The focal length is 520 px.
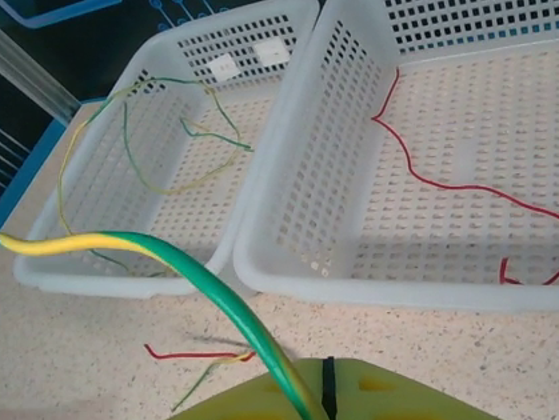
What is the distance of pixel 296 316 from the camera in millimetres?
458

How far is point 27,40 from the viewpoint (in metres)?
0.850

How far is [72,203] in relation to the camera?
22.43 inches

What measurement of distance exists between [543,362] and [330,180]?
0.734ft

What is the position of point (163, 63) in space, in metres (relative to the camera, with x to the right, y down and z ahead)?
(-0.146, -0.187, 0.671)

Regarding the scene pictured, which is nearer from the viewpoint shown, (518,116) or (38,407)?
(518,116)

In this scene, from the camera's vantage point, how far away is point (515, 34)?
0.484 meters

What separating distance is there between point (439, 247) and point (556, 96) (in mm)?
175

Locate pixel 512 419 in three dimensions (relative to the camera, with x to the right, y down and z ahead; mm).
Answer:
(151, 136, 329)

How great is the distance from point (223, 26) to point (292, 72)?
0.583ft

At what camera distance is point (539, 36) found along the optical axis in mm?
473

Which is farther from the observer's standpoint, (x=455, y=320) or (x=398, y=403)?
(x=455, y=320)

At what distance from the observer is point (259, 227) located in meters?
0.395

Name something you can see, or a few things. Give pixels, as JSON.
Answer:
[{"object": "green-and-yellow cable", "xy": [215, 295]}, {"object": "lone red cable", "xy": [454, 187]}]

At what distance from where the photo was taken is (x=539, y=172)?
0.405 m

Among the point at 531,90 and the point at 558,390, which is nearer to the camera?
the point at 558,390

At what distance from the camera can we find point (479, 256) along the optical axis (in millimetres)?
394

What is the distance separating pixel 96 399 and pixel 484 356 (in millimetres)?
366
